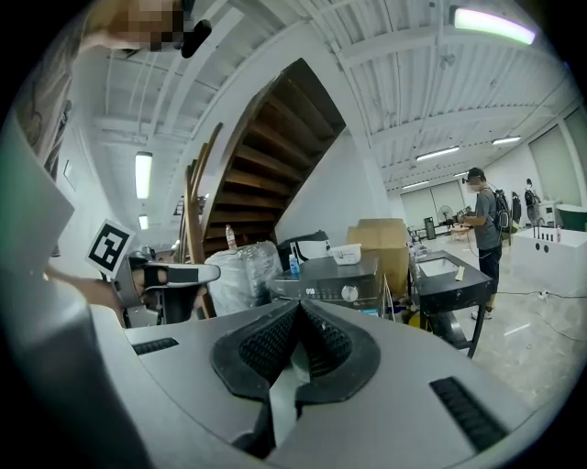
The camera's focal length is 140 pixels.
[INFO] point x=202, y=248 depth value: 152 centimetres
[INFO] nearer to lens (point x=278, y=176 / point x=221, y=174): Point x=221, y=174
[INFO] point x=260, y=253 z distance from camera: 116 centimetres
